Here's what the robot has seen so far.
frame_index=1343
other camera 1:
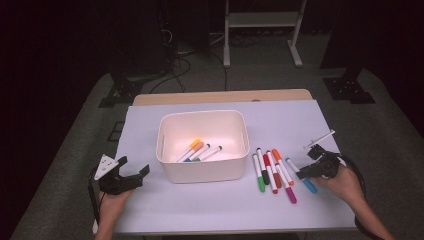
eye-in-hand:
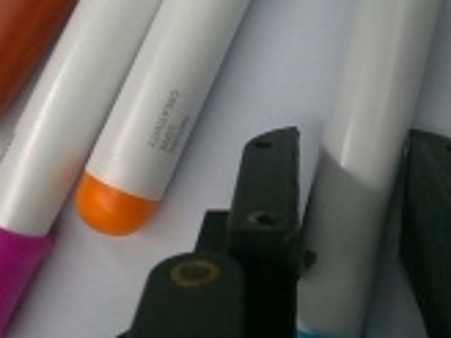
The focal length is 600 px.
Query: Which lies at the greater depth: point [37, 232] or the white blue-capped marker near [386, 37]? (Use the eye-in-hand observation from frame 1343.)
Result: Point [37, 232]
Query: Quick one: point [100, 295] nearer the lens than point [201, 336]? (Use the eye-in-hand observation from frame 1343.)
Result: No
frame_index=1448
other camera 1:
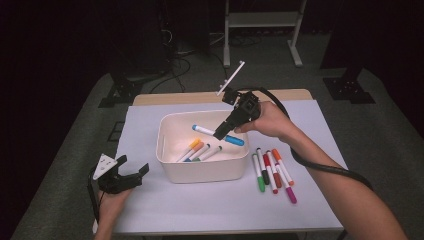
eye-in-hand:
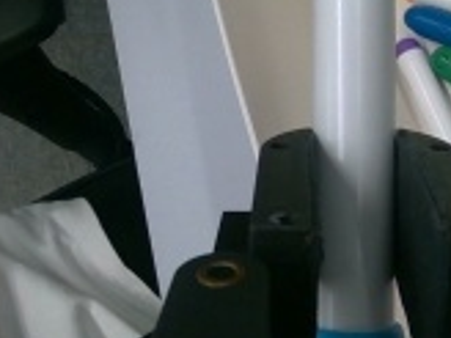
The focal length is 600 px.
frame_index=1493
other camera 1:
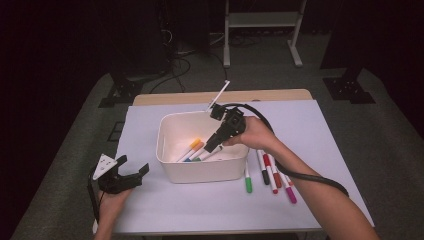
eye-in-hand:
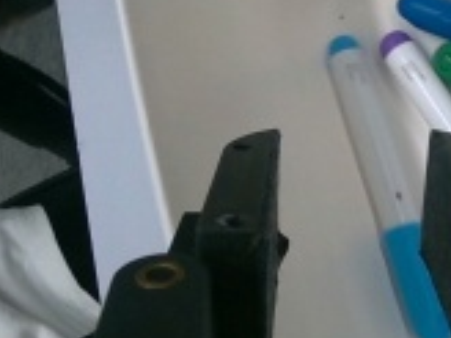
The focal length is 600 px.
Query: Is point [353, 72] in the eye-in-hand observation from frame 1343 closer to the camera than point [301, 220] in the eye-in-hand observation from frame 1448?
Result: No
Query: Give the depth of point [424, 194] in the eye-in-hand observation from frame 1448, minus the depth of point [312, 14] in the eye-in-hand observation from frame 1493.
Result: -16.1 cm
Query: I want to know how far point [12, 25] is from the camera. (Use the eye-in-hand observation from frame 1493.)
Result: 135.1 cm
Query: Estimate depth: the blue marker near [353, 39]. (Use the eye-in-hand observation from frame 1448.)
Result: 10.6 cm
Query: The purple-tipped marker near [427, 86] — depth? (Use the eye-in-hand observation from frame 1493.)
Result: 23.4 cm
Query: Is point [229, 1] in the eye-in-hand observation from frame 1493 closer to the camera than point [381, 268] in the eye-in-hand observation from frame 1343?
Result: No
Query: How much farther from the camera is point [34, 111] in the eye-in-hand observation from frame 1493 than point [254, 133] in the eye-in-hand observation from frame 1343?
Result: 42.2 cm
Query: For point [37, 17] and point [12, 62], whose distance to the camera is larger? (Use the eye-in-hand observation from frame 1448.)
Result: Point [12, 62]
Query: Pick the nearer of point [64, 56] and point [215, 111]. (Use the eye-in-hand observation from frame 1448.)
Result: Point [215, 111]
